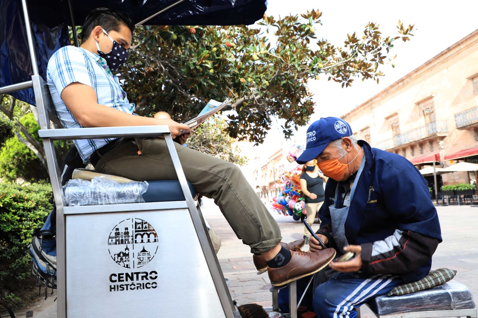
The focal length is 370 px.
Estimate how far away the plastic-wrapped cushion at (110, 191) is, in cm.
166.4
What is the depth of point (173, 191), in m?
1.71
